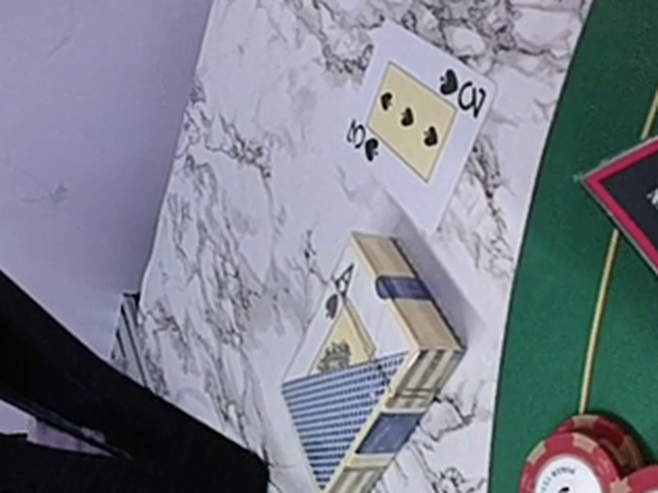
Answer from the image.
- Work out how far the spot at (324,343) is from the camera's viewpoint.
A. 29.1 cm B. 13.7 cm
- A
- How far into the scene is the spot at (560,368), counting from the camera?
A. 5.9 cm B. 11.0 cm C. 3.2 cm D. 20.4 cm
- D
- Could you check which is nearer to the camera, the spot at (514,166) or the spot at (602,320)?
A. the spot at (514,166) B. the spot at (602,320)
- B
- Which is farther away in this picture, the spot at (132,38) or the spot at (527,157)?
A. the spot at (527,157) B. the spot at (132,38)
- B
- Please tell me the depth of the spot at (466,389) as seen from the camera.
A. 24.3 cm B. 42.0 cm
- A
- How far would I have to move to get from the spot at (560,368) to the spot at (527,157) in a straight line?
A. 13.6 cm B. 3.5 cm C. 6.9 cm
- C
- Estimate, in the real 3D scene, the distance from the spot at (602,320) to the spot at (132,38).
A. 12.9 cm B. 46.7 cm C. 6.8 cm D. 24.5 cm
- B
